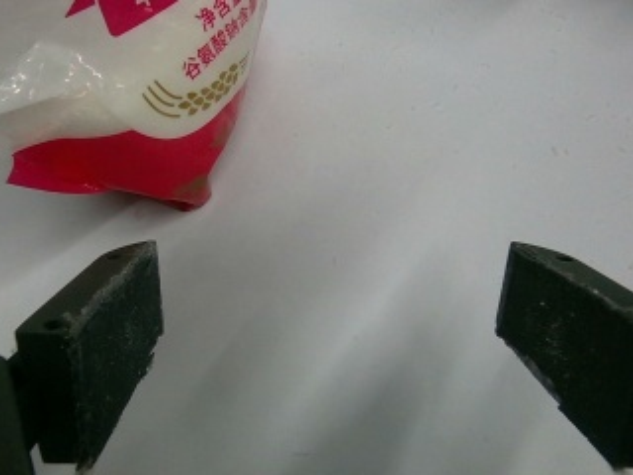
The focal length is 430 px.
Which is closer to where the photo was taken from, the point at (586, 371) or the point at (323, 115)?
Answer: the point at (586, 371)
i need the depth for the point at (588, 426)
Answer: 0.07 m
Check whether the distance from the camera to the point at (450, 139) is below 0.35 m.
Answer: yes
